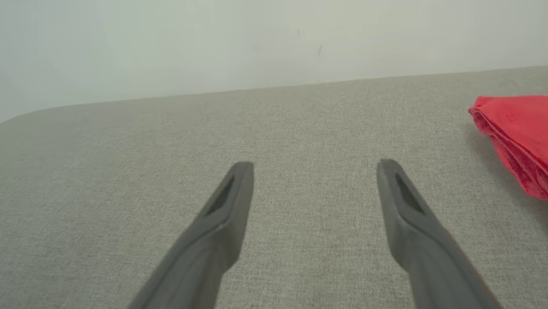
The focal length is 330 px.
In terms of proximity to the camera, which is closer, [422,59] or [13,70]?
[422,59]

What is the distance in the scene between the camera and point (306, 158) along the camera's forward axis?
29.7cm

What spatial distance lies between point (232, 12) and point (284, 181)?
0.430 m

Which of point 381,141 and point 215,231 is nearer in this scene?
point 215,231

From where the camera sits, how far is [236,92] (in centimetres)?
49.2

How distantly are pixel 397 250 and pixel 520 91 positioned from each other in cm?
34.5

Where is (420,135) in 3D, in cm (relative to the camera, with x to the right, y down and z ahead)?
(13.5, -1.8, 28.8)

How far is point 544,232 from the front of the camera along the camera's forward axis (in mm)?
180

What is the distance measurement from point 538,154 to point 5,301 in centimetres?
38.1

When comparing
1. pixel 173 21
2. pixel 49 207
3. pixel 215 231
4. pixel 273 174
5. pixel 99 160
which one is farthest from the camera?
pixel 173 21

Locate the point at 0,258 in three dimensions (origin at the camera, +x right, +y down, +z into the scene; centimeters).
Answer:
(-22.8, 8.7, 29.9)

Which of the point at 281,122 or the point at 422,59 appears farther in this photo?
the point at 422,59

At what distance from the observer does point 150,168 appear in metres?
0.347

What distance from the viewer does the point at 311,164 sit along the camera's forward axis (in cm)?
28.9

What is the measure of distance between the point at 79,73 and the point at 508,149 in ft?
2.695

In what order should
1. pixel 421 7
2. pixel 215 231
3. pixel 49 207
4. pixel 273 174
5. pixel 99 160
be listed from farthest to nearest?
pixel 421 7, pixel 99 160, pixel 49 207, pixel 273 174, pixel 215 231

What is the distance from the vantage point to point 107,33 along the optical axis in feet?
2.259

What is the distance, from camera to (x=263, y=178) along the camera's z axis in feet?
0.945

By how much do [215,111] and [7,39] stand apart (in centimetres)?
60.3

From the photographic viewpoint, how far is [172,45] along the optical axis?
66.9cm

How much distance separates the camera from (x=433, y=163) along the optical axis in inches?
9.91

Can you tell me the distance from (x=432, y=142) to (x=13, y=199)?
0.418 meters

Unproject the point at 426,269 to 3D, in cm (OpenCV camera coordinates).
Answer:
(3.5, 2.7, 7.0)
